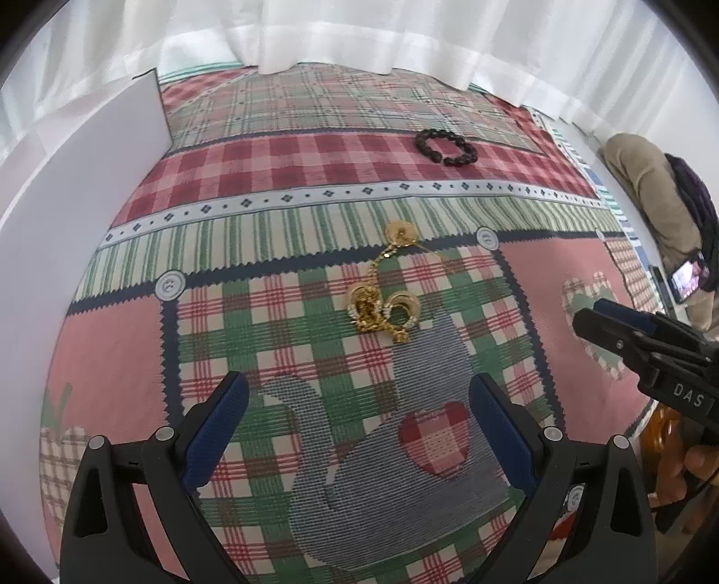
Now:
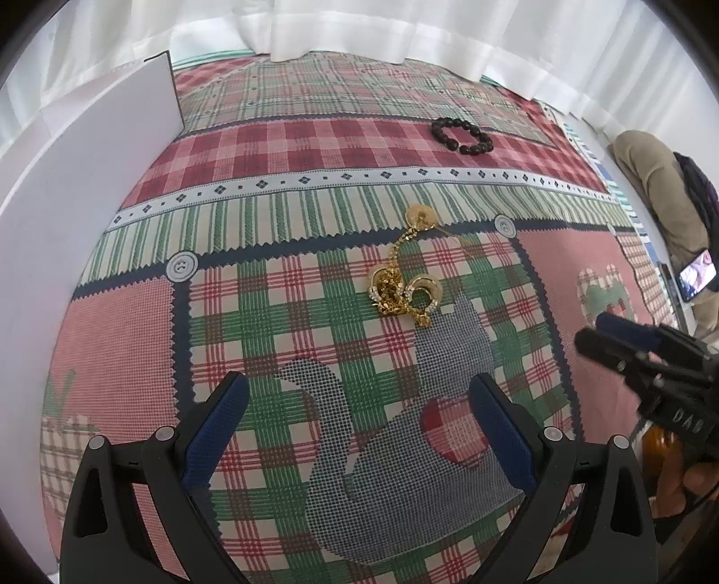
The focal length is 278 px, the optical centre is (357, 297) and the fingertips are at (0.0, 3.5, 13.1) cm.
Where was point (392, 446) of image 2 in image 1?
[371, 458]
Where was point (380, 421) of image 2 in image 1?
[359, 434]
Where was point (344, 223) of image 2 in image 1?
[325, 242]
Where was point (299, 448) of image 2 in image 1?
[282, 459]
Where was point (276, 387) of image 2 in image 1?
[259, 402]
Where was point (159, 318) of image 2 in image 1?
[150, 336]
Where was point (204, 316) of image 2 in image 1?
[191, 334]
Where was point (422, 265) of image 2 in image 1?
[401, 281]
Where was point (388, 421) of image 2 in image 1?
[367, 434]
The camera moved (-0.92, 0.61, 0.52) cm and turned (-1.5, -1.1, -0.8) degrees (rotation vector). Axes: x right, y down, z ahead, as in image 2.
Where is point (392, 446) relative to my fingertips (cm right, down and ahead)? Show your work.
Match in image 1: (371, 458)
Lens distortion: too large to triangulate
Depth ≈ 12.8 cm
Right of the camera ≈ 1.8 cm
Down from the camera ≈ 7.7 cm
From the fingertips = (right, down, depth) - fingertips = (1.8, 7.7, 12.8) - (0.0, 3.5, 13.1) = (1.8, 4.2, -0.3) cm
Between the fingers? no
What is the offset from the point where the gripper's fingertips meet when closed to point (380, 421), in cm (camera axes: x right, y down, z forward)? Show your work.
Match in image 1: (359, 434)
Lens distortion: too large to triangulate
Depth ≈ 13.3 cm
Right of the camera ≈ 1.2 cm
Down from the camera ≈ 6.4 cm
From the fingertips = (right, down, depth) - fingertips = (1.2, 6.4, 13.3) - (0.0, 3.5, 13.1) = (1.2, 2.9, 0.2) cm
Between the fingers? no
